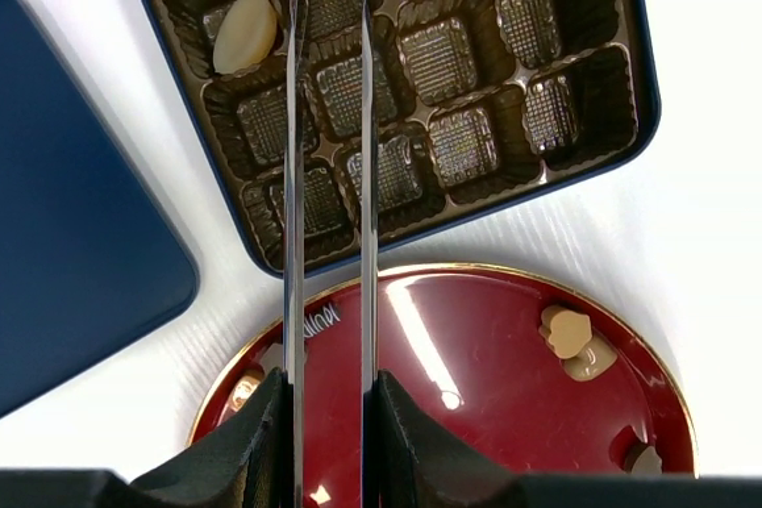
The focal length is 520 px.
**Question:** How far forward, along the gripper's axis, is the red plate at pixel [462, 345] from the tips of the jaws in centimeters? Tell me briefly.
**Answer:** Around 9.5 cm to go.

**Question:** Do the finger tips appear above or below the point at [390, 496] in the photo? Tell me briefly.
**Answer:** The finger tips appear above the point at [390, 496] in the photo.

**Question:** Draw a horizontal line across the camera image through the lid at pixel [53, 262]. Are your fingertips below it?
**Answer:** Yes.

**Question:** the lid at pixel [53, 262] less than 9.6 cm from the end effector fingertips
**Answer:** No

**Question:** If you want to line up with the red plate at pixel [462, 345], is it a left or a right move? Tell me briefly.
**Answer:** Pretty sure it's right.

